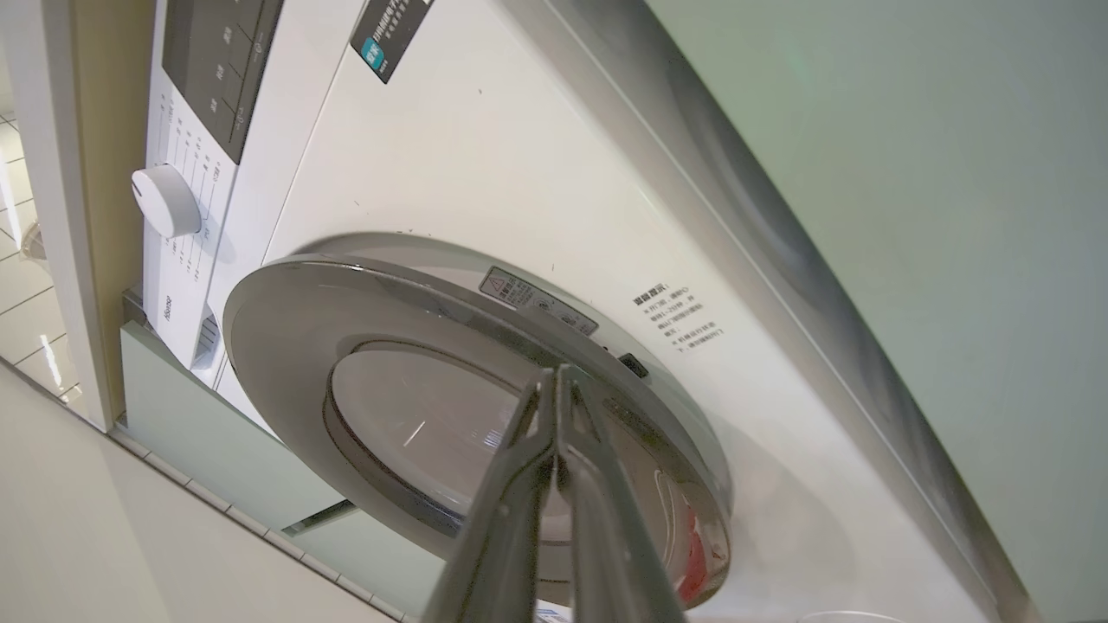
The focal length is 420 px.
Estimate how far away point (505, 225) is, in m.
0.229
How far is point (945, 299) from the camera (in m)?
0.196
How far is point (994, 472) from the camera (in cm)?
25.0
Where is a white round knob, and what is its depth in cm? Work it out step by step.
Position in the image: (164, 201)
Edge pixels: (155, 165), (179, 237)
Size in pixels = sqrt((179 - 155)^2 + (237 - 165)^2) = 76 px
Actual size: about 5.4 cm
Distance = focal length * actual size / size in pixels = 420 * 5.4 / 76 = 29.8 cm
